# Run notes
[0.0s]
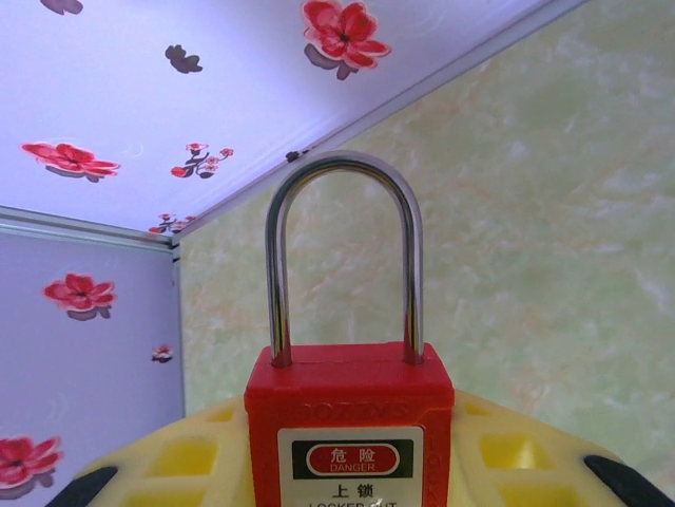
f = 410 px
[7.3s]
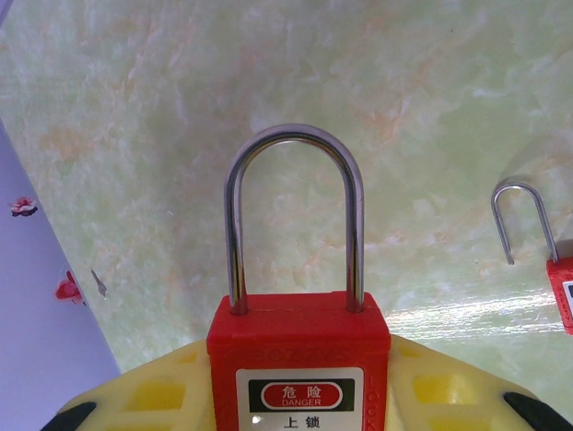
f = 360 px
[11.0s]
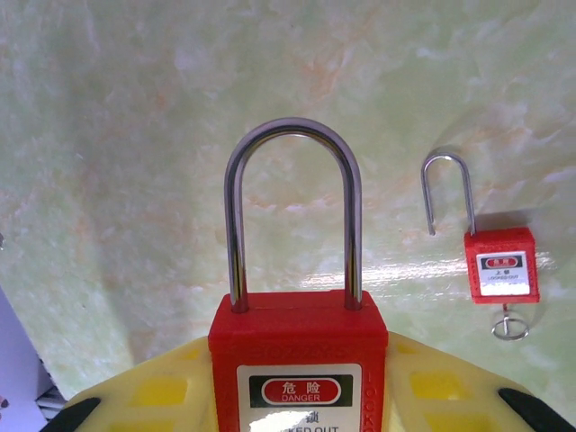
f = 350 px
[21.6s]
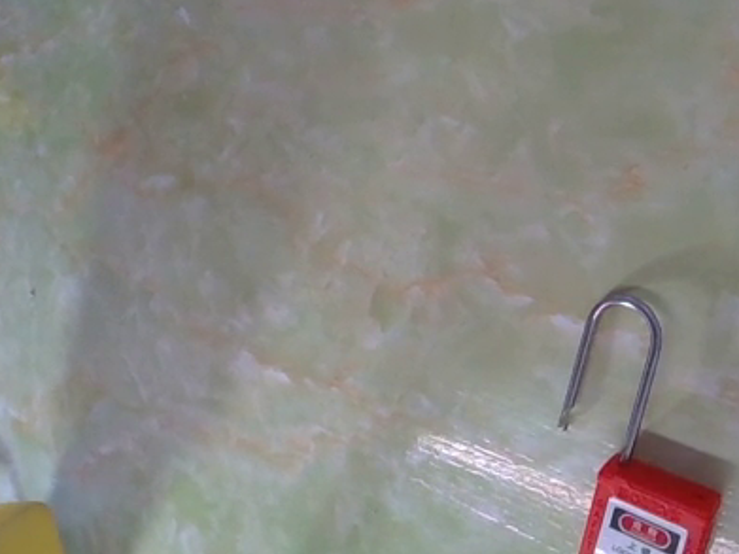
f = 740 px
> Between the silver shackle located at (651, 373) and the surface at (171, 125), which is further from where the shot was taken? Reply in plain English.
The surface at (171, 125) is further.
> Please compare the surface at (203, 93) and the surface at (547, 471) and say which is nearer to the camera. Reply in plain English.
The surface at (547, 471).
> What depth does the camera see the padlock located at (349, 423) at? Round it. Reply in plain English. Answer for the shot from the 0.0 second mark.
Estimated at 3 inches.
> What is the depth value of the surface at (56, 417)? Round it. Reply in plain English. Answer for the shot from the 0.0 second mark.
Roughly 26 inches.
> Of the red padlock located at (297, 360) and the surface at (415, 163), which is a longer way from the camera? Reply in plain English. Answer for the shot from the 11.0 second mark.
Looks like the surface at (415, 163).
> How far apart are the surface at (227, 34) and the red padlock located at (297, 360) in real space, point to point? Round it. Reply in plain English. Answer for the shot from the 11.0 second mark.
That's roughly 10 inches.
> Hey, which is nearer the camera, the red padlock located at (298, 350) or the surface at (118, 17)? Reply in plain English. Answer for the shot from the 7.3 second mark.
The red padlock located at (298, 350) is nearer the lens.
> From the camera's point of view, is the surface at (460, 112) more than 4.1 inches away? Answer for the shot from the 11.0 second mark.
Yes.
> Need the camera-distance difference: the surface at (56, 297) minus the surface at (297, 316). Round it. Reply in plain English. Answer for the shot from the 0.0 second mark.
The gap is 5 inches.
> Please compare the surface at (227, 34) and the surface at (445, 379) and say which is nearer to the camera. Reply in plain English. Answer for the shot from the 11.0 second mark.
The surface at (445, 379) is closer.
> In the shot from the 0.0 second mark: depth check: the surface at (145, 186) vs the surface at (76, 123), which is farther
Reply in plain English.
The surface at (145, 186), by depth.
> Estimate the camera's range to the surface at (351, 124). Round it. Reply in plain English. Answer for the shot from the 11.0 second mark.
It's roughly 10 inches from the lens.
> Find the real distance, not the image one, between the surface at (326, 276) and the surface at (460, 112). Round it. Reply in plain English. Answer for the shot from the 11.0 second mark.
That's roughly 6 inches.
